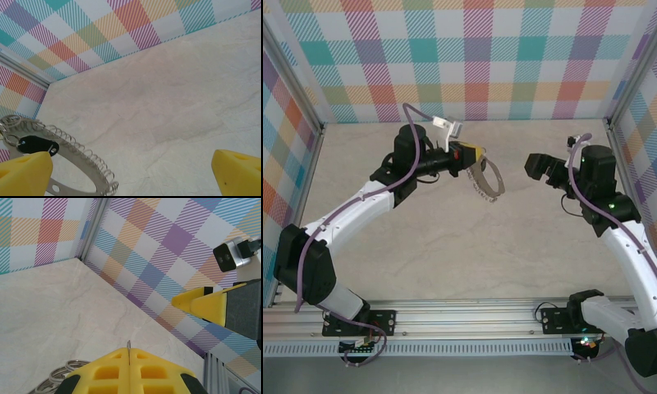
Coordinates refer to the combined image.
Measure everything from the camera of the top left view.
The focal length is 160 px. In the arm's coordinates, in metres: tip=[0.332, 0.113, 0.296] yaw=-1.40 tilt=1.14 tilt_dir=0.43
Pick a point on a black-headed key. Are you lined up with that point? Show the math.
Black-headed key: at (38, 144)
Going straight down, the gripper lands at: (207, 193)
Gap right in the picture: about -0.138 m
Gap up in the picture: about 0.039 m
Picture right, in the arm's axes = (cos(yaw), sin(yaw)) = (cos(-1.40), sin(-1.40)) = (0.170, -0.985)
Picture up, in the arm's axes = (-sin(yaw), cos(yaw)) = (0.985, 0.170)
Move = gap right * picture right + gap up * picture up = -0.138 * (0.170, -0.985) + 0.039 * (0.985, 0.170) = (0.015, 0.143) m
Target = tip + move = (0.332, 0.113) + (0.015, 0.143) = (0.347, 0.256) m
Distance to move = sqrt(0.015^2 + 0.143^2) = 0.144 m
Lined up (within 0.02 m)? 0.144 >= 0.02, so no
